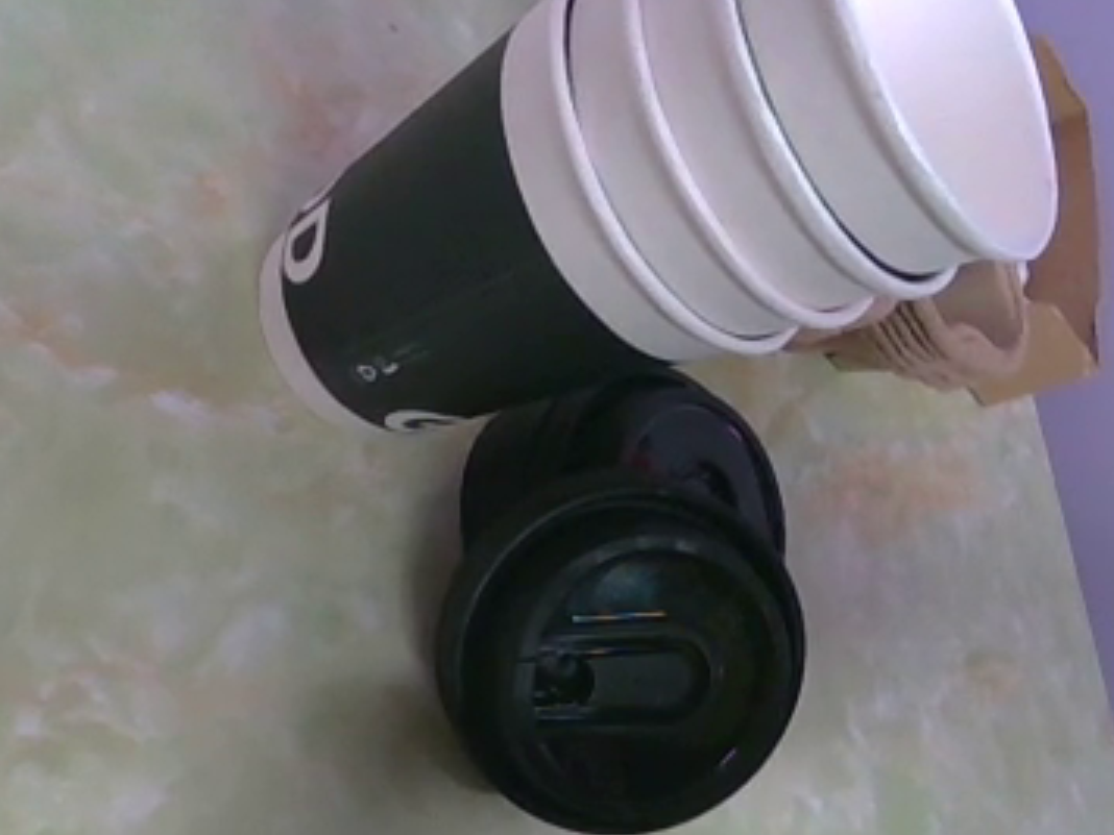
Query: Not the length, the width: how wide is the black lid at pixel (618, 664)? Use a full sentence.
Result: The breadth of the black lid at pixel (618, 664) is about 8.8 centimetres.
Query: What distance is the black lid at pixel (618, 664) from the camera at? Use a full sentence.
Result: In this image, the depth of the black lid at pixel (618, 664) is roughly 28.4 centimetres.
